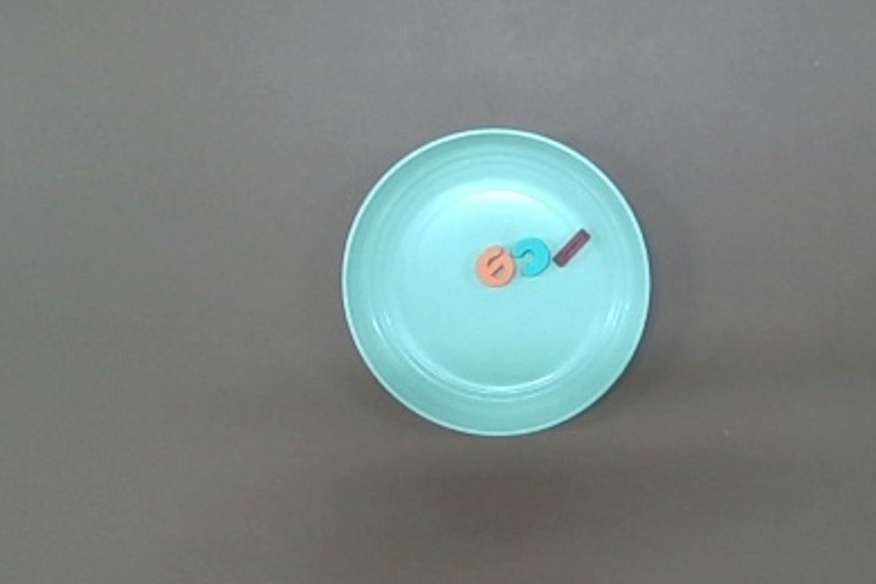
Input: the green plate near 504,360, width
A) 2 inches
B) 8 inches
C) 1 inch
D) 4 inches
Output: B) 8 inches
